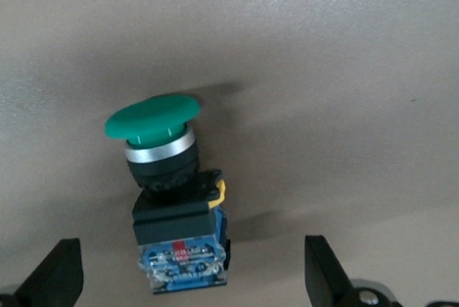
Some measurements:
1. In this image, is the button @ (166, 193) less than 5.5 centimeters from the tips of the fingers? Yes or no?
Yes
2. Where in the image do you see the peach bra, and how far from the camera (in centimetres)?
I'd need a view that shows the peach bra, and this one doesn't.
